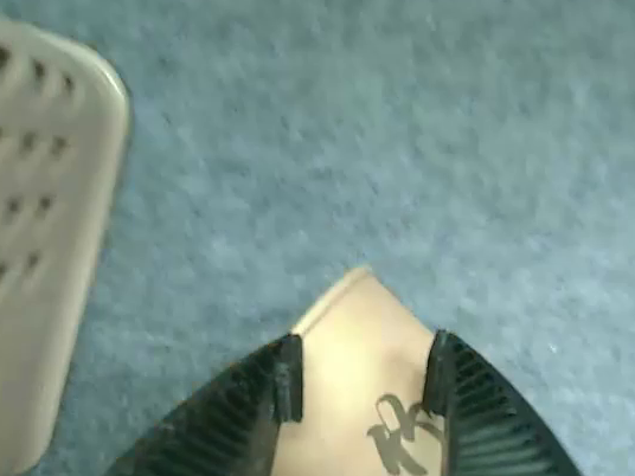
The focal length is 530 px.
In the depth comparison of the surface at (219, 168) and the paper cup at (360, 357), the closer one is the paper cup at (360, 357).
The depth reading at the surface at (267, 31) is 6.7 inches.
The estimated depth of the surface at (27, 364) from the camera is 6.3 inches.
